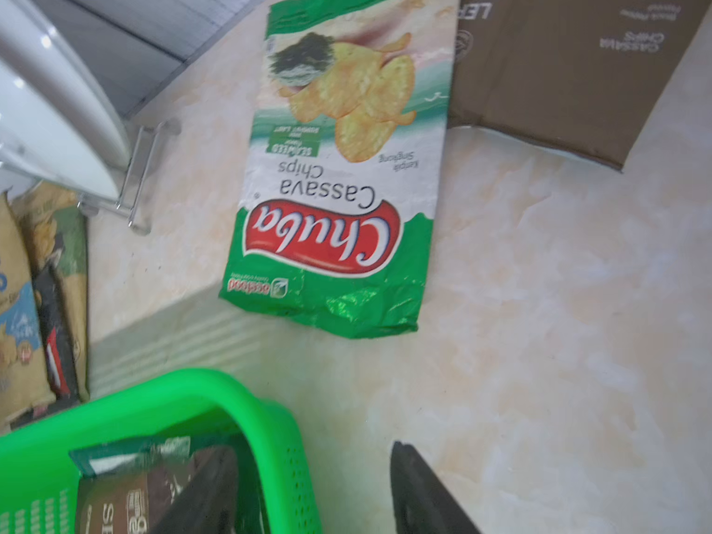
[request] Do I correct left or right to get aligned with the brown bag at (573, 46)?
[reply] The side of the gripper that the brown bag at (573, 46) is on is the right.
[request] How far above or below the gripper's pointing line does the brown bag at (573, 46) sit in the in-hand camera (cm)?
[reply] For the arm to point straight at the brown bag at (573, 46), its up/down shift in the gripper's own frame is 11.7 centimeters up.
[request] What's the forward offset of the brown bag at (573, 46) from the fingertips along the tool axis (cm)?
[reply] The approach depth from the fingertips to the brown bag at (573, 46) is about 16.2 centimeters.
